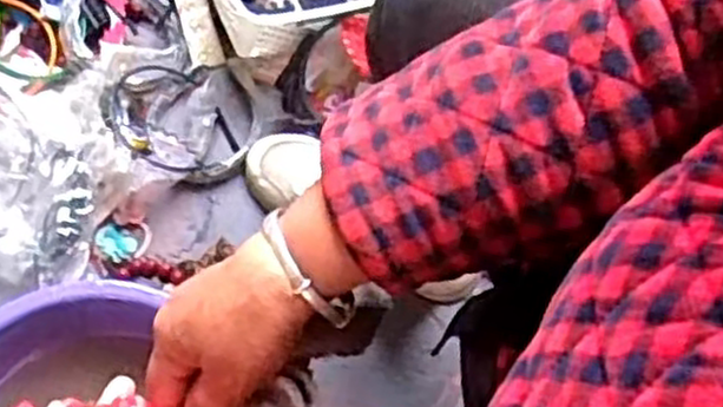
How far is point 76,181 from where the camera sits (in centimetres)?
81.9

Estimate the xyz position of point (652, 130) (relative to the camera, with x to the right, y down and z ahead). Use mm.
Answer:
(115, -31, 370)

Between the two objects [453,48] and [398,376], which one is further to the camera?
[398,376]

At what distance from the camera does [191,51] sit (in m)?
0.947

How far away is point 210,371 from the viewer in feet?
1.381

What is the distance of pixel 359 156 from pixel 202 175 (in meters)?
0.512

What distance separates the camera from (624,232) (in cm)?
30.4

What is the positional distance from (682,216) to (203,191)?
652 millimetres

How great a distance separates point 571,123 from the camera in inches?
14.71

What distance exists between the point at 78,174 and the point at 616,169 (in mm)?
580

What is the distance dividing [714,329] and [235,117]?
2.350 ft

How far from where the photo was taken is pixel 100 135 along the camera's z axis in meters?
0.825

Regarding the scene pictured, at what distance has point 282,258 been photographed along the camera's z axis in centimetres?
41.3

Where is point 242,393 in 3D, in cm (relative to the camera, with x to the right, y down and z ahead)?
(-5.8, 8.9, 43.0)

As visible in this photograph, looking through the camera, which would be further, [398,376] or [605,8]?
[398,376]

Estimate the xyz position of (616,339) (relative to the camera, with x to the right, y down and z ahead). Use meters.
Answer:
(0.072, 0.038, 0.272)

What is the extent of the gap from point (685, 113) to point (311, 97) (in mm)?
592

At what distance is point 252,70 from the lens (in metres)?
0.939

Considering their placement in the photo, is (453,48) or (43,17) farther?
(43,17)

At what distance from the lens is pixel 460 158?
383mm

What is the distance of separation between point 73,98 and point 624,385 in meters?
0.692
